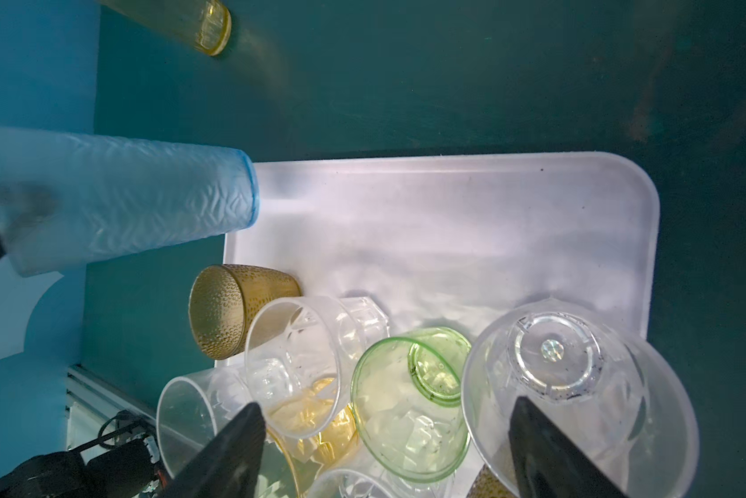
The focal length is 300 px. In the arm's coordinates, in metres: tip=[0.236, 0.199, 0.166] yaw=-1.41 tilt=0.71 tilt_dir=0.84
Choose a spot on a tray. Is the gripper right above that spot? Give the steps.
Tray: at (459, 238)
Where the gripper would land: (472, 327)
Offset right in the picture ≈ -0.008 m
Offset up in the picture ≈ 0.064 m
Picture right, in the arm's axes = (cos(yaw), sin(yaw)) = (cos(-1.41), sin(-1.41)) = (0.160, -0.987)
Picture up, in the arm's axes = (-sin(yaw), cos(yaw)) = (0.987, 0.160)
Move = offset right × picture right + offset up × picture up = -0.008 × (0.160, -0.987) + 0.064 × (0.987, 0.160) = (0.062, 0.018) m
Goal = tip + move = (0.236, 0.199) + (0.062, 0.018) = (0.298, 0.217) m
Distance to move = √(0.062² + 0.018²) = 0.065 m
Lined up (within 0.02 m)? 0.065 ≥ 0.02, so no
